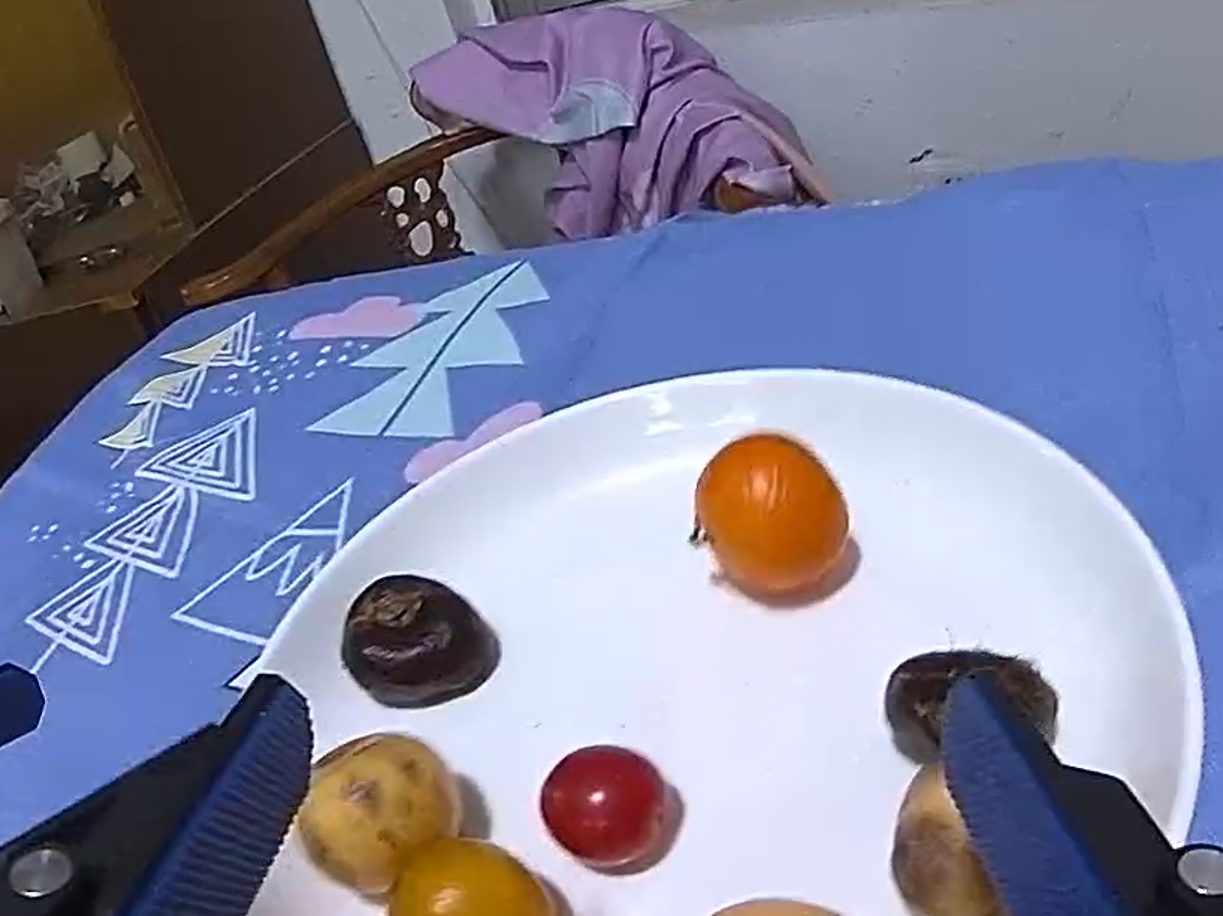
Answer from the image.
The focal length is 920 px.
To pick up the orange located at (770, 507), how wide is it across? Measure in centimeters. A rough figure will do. To grasp the orange located at (770, 507), the gripper must open about 4 cm.
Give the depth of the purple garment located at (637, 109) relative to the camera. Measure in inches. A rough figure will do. The z-distance from the camera to the purple garment located at (637, 109) is 37 in.
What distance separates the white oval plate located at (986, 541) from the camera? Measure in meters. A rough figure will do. The z-distance from the camera to the white oval plate located at (986, 541) is 0.26 m.
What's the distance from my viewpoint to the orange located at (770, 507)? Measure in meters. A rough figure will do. The distance from the camera to the orange located at (770, 507) is 0.25 m.
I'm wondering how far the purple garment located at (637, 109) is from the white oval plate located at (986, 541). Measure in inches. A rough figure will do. The vector from the white oval plate located at (986, 541) to the purple garment located at (637, 109) has a length of 31 in.
